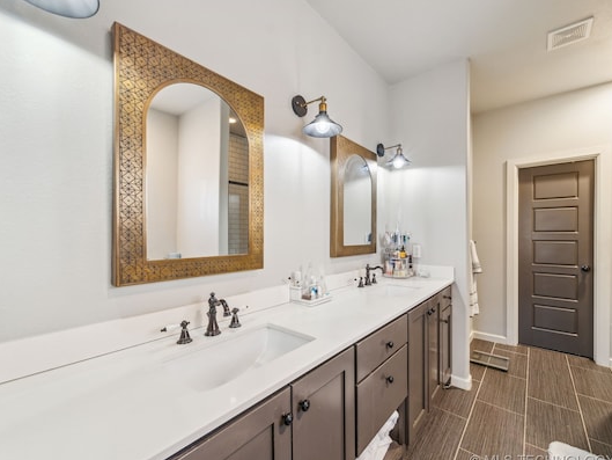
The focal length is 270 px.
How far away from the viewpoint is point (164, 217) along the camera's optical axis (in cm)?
107

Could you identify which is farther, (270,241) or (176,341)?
(270,241)

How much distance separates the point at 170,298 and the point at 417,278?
2004 mm

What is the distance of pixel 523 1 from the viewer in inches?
68.4

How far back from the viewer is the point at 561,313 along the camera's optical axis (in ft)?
9.40

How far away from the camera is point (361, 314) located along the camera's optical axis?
1358 millimetres

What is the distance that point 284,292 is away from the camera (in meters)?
1.56

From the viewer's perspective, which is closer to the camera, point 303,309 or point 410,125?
point 303,309

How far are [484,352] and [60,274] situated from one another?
11.6 ft

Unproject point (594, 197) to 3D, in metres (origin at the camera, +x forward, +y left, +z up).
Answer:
(2.67, -2.91, 0.33)

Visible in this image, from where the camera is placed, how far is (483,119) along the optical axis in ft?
10.7

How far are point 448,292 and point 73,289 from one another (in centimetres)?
237

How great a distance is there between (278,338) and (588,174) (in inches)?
139

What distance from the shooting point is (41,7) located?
0.75 meters

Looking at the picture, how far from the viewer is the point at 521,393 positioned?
2139 millimetres

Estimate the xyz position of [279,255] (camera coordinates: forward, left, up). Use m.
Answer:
(1.57, 0.15, -0.15)

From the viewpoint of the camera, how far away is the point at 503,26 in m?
1.94

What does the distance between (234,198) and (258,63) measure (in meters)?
0.77

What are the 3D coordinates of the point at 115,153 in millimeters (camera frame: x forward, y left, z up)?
(940, 655, 263)

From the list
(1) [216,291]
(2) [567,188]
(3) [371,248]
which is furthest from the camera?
(2) [567,188]

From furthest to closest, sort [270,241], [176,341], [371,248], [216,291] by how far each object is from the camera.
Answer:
[371,248] > [270,241] > [216,291] > [176,341]

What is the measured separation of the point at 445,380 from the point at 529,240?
79.3 inches

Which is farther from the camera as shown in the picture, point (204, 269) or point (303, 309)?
point (303, 309)
